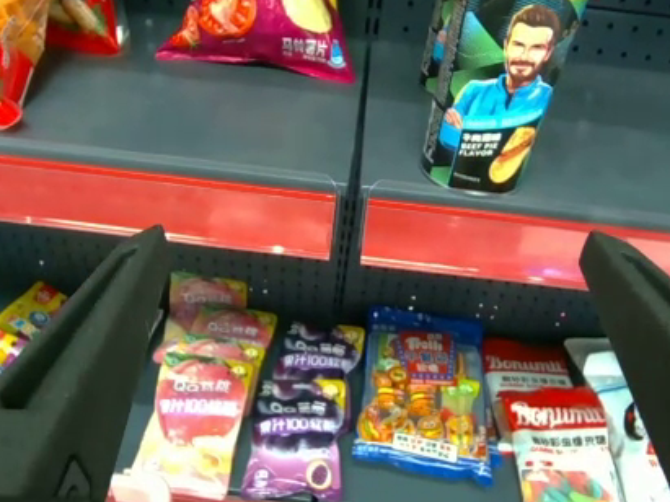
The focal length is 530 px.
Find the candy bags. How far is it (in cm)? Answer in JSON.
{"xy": [421, 395], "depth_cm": 65.9}
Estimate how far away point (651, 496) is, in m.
0.611
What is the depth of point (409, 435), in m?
0.619
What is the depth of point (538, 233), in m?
0.307
